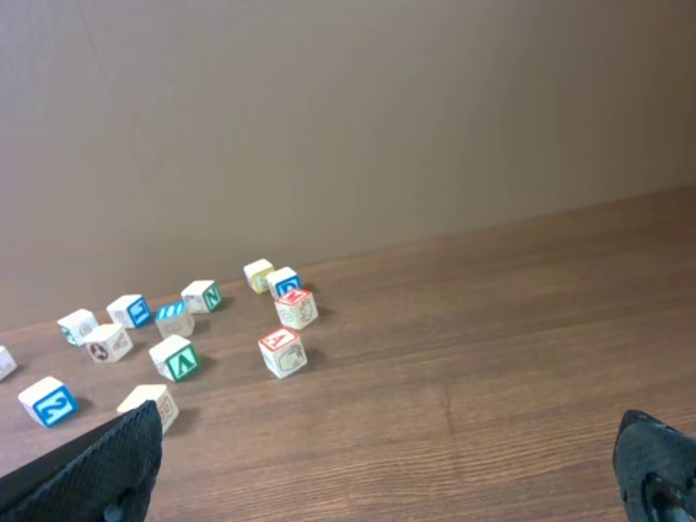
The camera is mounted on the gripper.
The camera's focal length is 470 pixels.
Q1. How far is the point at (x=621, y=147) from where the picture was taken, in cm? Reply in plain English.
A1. The point at (x=621, y=147) is at a depth of 58.4 cm.

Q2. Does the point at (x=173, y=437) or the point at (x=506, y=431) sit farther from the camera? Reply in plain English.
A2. Comparing how far the point at (x=173, y=437) and the point at (x=506, y=431) are from the camera, the farther is the point at (x=173, y=437).

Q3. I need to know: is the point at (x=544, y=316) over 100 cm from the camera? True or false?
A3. false

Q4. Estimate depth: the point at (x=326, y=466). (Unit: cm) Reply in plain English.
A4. The depth of the point at (x=326, y=466) is 33.1 cm.

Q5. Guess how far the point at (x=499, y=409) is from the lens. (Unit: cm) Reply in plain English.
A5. Measured from the camera, the point at (x=499, y=409) is 33.9 cm away.

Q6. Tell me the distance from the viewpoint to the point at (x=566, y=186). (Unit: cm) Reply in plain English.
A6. Seen from the camera, the point at (x=566, y=186) lies at a depth of 60.8 cm.

